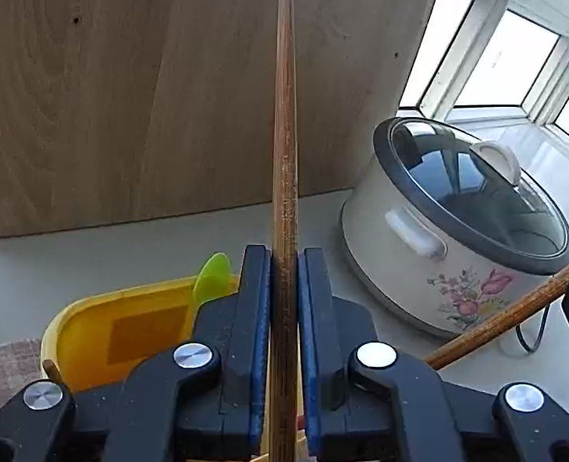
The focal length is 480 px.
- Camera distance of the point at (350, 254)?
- ~53.1 centimetres
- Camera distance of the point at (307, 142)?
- ~57.7 centimetres
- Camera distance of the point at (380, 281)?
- ~49.7 centimetres
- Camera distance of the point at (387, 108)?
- ~63.8 centimetres
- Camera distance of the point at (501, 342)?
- ~56.2 centimetres
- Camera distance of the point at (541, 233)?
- ~48.9 centimetres
